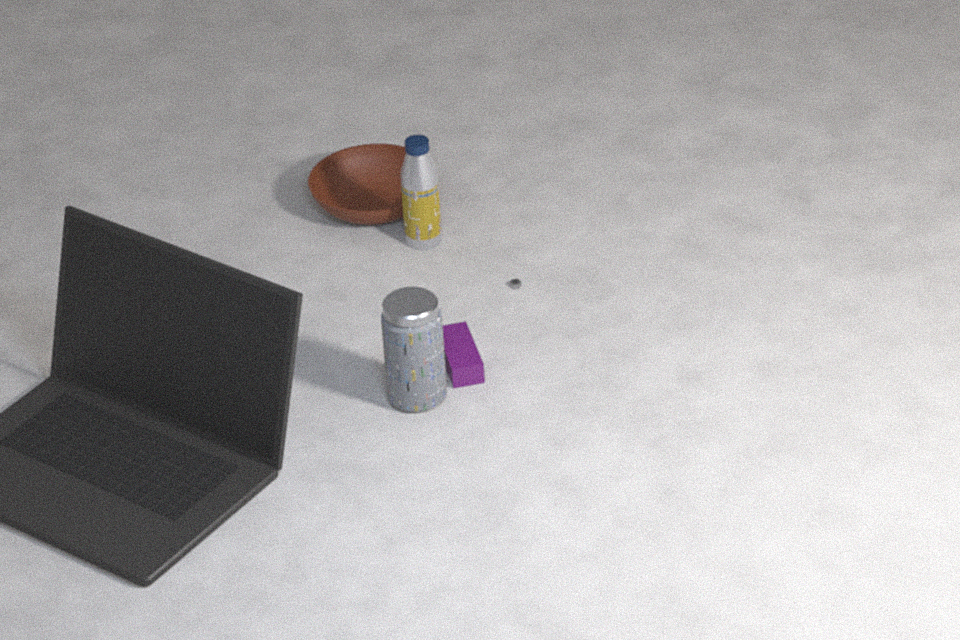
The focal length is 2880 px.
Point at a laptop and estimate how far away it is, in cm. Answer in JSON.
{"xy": [148, 401], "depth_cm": 329.3}
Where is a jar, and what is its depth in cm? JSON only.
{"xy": [413, 349], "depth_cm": 324.0}
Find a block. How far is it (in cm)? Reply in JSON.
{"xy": [462, 356], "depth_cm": 333.6}
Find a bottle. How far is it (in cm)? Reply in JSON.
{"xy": [420, 195], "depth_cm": 352.3}
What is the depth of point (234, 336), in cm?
319.8
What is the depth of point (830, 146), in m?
3.721
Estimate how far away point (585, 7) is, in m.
4.051
